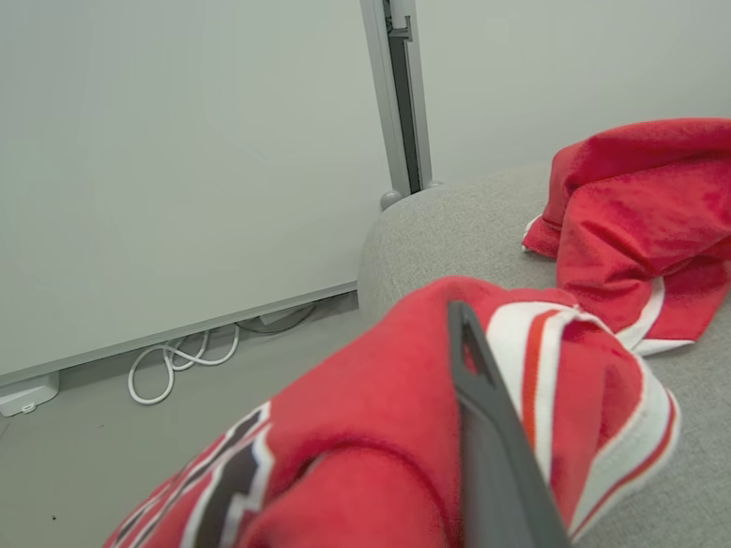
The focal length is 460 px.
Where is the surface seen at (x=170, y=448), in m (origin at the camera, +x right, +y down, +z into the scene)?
(-0.299, 0.270, 0.748)

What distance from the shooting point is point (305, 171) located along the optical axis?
0.766m

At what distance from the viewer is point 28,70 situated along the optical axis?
2.115 ft

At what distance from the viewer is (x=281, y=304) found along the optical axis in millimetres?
890

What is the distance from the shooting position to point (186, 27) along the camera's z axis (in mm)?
644

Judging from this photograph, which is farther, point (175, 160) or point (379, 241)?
point (175, 160)

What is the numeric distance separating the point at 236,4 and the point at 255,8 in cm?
2.4

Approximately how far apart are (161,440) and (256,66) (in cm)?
58.2

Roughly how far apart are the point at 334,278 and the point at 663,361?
0.687 m

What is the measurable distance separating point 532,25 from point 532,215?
46.8 cm

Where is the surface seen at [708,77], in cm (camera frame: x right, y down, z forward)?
(65.2, -38.2, 78.0)

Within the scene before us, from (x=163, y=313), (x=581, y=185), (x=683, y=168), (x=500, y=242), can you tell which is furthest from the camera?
(x=163, y=313)

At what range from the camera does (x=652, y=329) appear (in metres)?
0.230

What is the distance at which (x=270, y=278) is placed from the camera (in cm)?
85.6

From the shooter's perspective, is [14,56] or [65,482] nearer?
[14,56]

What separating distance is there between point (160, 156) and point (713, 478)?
753mm

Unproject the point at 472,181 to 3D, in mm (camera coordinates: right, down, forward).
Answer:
(120, -105, 512)

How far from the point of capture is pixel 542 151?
2.659 ft

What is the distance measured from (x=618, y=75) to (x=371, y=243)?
0.600 m

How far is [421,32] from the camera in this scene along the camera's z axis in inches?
26.85

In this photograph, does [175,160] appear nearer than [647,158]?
No

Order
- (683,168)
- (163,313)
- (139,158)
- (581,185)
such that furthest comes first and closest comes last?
(163,313) → (139,158) → (581,185) → (683,168)

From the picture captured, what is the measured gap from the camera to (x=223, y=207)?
77.7 cm
